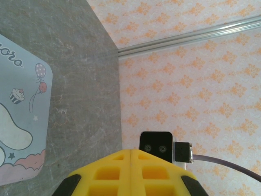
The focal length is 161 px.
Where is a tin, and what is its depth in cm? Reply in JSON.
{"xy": [20, 122], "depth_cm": 15.2}
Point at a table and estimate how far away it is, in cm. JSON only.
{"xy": [81, 81], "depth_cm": 41.0}
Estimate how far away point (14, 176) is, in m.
0.141
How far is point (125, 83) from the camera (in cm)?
76.5
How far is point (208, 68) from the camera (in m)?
0.673
